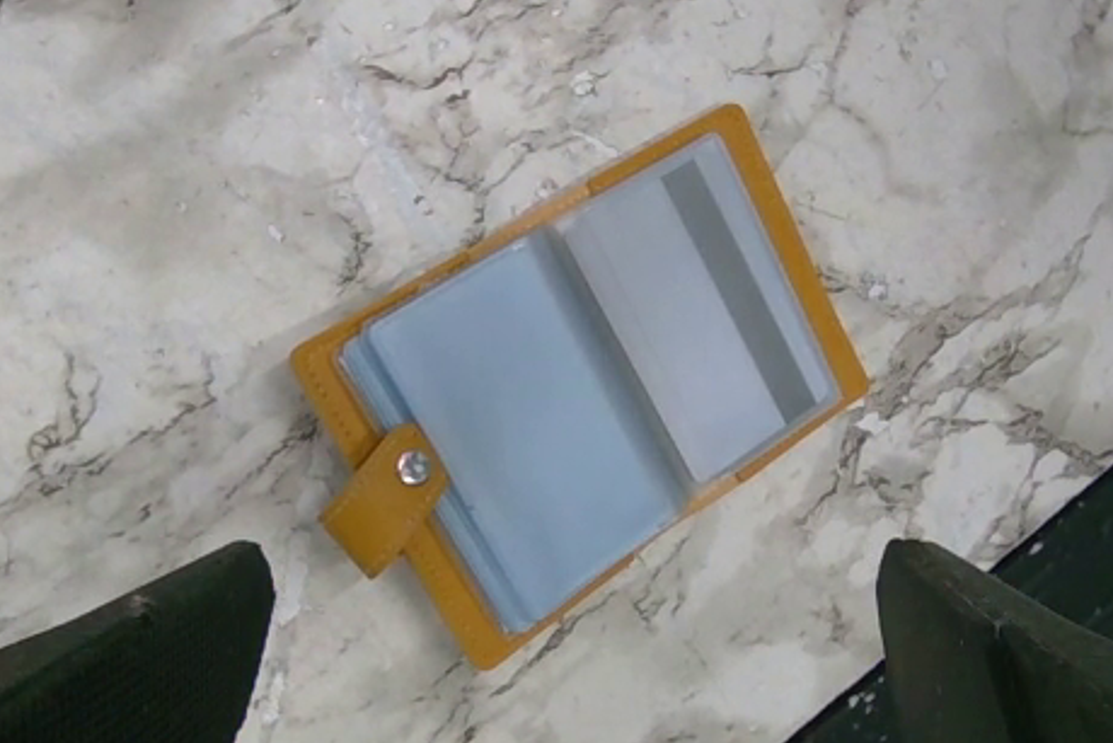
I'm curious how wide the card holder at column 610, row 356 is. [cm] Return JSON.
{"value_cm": 9.7}
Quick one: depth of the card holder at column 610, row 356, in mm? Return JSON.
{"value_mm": 302}
